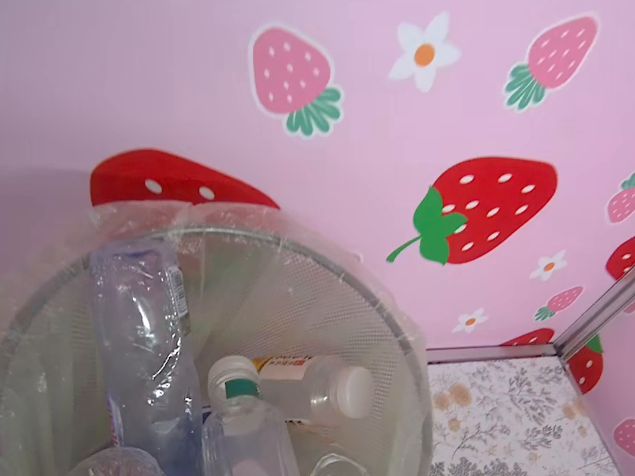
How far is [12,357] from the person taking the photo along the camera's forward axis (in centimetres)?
28.4

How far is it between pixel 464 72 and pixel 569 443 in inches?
23.17

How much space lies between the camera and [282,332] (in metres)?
0.431

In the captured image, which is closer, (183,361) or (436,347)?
(183,361)

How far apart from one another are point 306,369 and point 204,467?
10.6 centimetres

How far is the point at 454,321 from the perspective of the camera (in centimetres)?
73.4

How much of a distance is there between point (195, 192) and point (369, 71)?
0.189m

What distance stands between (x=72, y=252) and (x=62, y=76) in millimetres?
131

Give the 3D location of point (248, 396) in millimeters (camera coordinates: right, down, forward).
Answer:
(-52, 117, 373)

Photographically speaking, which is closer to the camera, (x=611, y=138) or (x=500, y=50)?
(x=500, y=50)

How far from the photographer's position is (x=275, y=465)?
322 mm

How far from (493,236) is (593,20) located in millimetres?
261

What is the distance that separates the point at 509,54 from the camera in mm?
435

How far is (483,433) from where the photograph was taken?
26.02 inches

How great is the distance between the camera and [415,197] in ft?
1.758

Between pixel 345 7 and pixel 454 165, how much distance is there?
197 millimetres

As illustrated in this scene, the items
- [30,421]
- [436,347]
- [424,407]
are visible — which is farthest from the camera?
[436,347]

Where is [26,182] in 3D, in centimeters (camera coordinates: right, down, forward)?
(-22.7, -3.7, 43.8)

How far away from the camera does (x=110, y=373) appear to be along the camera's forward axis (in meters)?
0.345

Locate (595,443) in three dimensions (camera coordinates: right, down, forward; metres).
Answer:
(0.472, 0.326, 0.705)

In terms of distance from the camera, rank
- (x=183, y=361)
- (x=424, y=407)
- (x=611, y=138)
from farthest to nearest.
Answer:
1. (x=611, y=138)
2. (x=183, y=361)
3. (x=424, y=407)

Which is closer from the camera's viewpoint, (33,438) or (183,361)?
(33,438)

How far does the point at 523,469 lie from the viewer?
2.083 feet
